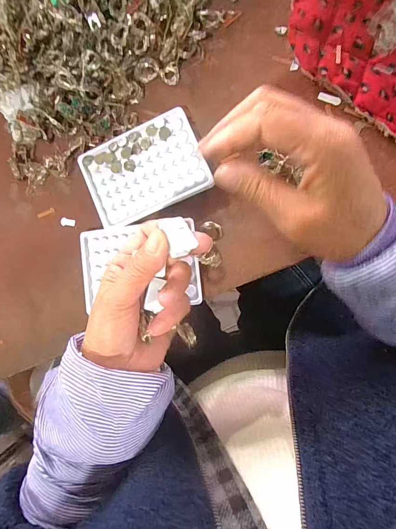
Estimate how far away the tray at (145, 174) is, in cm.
35.5
